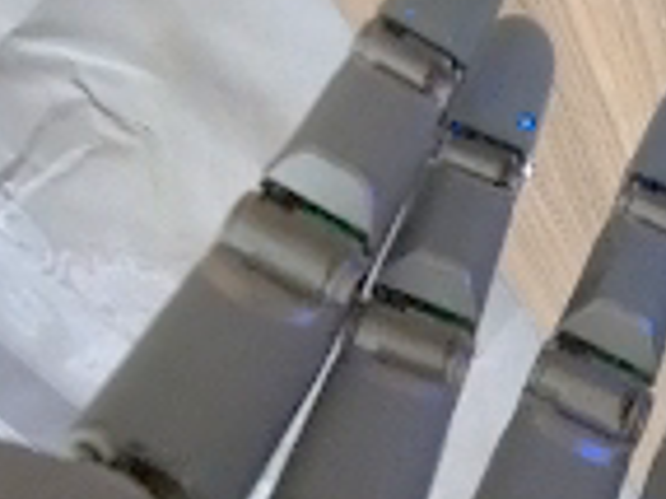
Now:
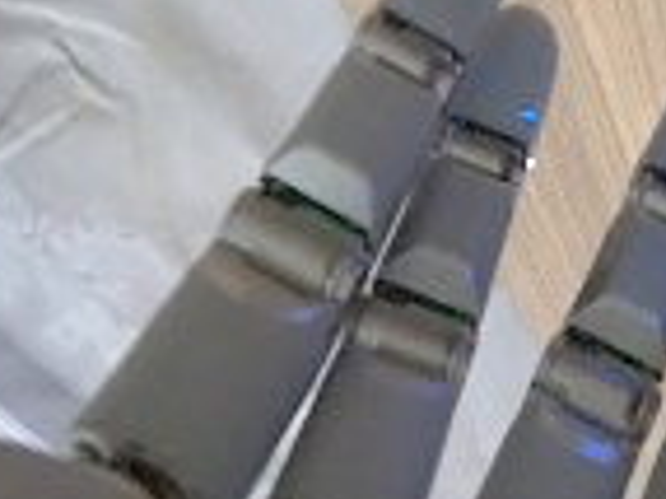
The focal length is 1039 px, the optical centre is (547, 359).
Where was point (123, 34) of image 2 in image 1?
[139, 71]
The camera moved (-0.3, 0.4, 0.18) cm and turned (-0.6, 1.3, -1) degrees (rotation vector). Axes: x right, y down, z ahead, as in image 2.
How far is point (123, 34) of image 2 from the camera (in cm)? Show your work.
Match in image 1: (139, 71)
Lens distortion: small, but non-square pixels can throw off triangulation
Depth by eye ≈ 37.2 cm
